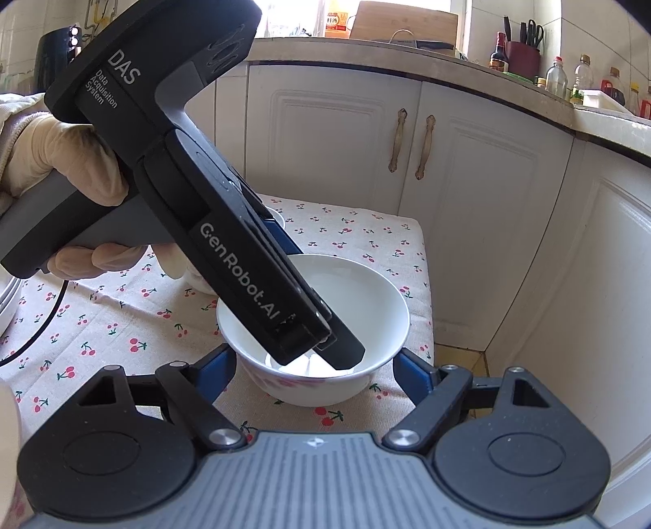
For this image, determine the depth of the spot at pixel x=484, y=340.
~0.802 m
For this image, determine the depth of the spot at pixel x=356, y=179.
~0.651 m
For this image, determine the depth of the spot at pixel x=364, y=256.
~0.327 m
For this image, determine the depth of the spot at pixel x=171, y=78.
~0.083 m
For this image, determine the depth of the spot at pixel x=431, y=412.
~0.067 m
For this image, determine the depth of the spot at pixel x=304, y=194.
~0.701 m
